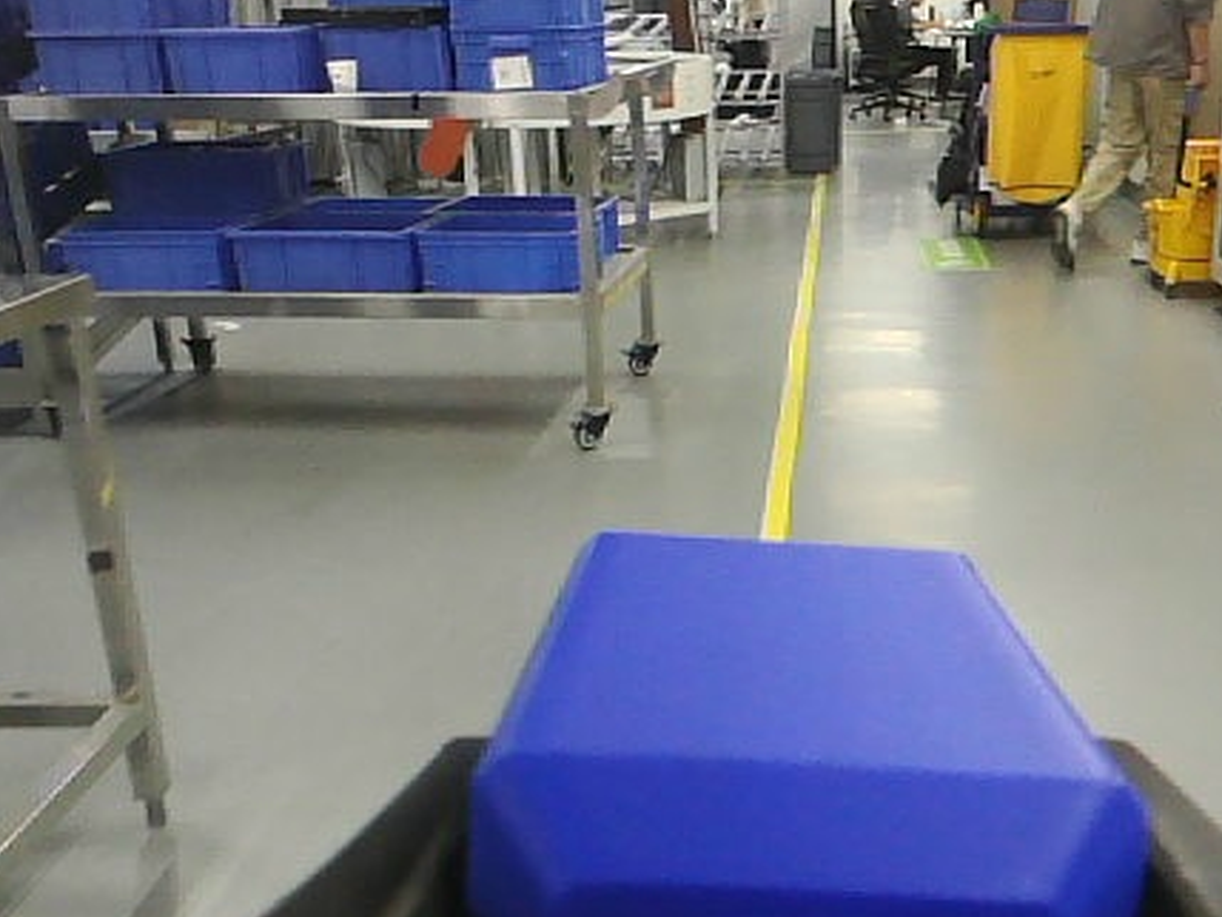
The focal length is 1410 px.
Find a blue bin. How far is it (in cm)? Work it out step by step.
Position in the image: (807, 847)
Endpoints: (468, 874), (1137, 894)
Span in the image = sqrt((1137 - 468)^2 + (894 - 874)^2) = 669 px
True span: about 4.4 cm
Depth = focal length * true span / span in the image = 1410 * 4.4 / 669 = 9.3 cm
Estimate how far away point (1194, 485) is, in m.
3.252
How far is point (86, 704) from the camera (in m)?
1.937
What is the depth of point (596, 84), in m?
3.517
